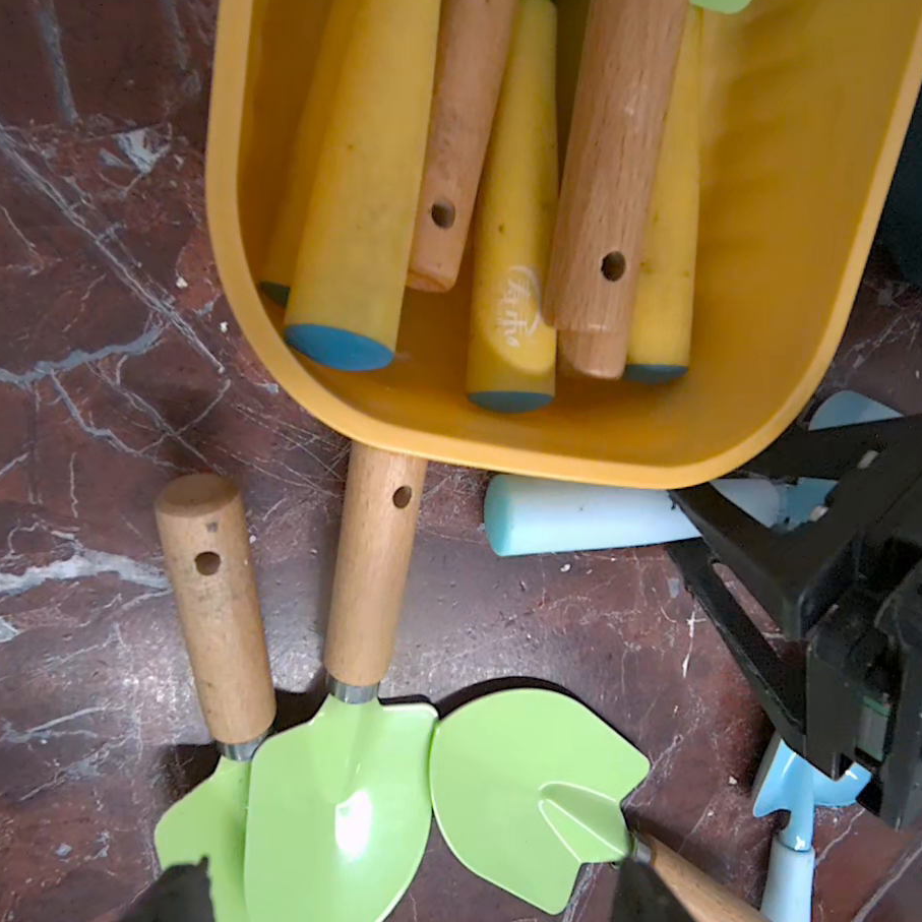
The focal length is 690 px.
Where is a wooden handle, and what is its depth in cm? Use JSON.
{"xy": [198, 508], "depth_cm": 17.8}
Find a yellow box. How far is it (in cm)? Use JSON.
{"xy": [814, 68], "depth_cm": 19.3}
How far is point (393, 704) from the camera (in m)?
0.252
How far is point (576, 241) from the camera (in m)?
0.169
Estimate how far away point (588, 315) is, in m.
0.172
